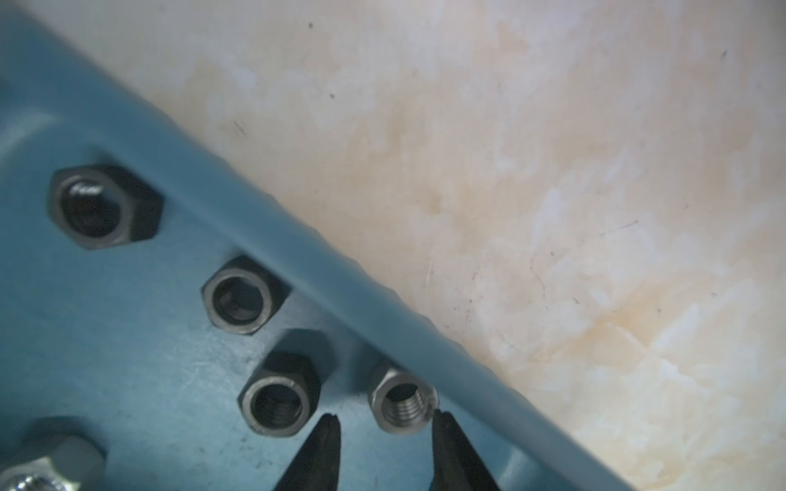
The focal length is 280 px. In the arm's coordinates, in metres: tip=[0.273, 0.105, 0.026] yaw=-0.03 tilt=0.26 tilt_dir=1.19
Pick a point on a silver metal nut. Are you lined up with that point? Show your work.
Silver metal nut: pixel (279, 396)
Going straight down, the gripper lands at: (388, 410)
Offset right in the picture ≈ -0.040 m
Offset up in the picture ≈ 0.002 m
Picture right, in the arm's axes = (cos(yaw), sin(yaw)) = (cos(-0.03), sin(-0.03)) = (1.000, -0.030)
Picture up, in the arm's axes = (-sin(yaw), cos(yaw)) = (0.030, 1.000)
Move = offset right · picture right + offset up · picture up = -0.040 · (1.000, -0.030) + 0.002 · (0.030, 1.000) = (-0.040, 0.003) m
Target = tip + move = (0.273, 0.105) + (-0.040, 0.003) = (0.233, 0.108) m
Length of the move = √((-0.040)² + 0.003²) = 0.040 m
Lined up (within 0.02 m)? 0.040 ≥ 0.02, so no
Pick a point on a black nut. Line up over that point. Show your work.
Black nut: pixel (105, 207)
Going straight down, the gripper lands at: (388, 410)
Offset right in the picture ≈ -0.087 m
Offset up in the picture ≈ 0.066 m
Picture right, in the arm's axes = (cos(yaw), sin(yaw)) = (cos(-0.03), sin(-0.03)) = (1.000, -0.030)
Picture up, in the arm's axes = (-sin(yaw), cos(yaw)) = (0.030, 1.000)
Move = offset right · picture right + offset up · picture up = -0.087 · (1.000, -0.030) + 0.066 · (0.030, 1.000) = (-0.085, 0.069) m
Target = tip + move = (0.273, 0.105) + (-0.085, 0.069) = (0.188, 0.174) m
Length of the move = √((-0.085)² + 0.069²) = 0.109 m
Lined up to begin with (within 0.02 m)? 0.109 ≥ 0.02, so no
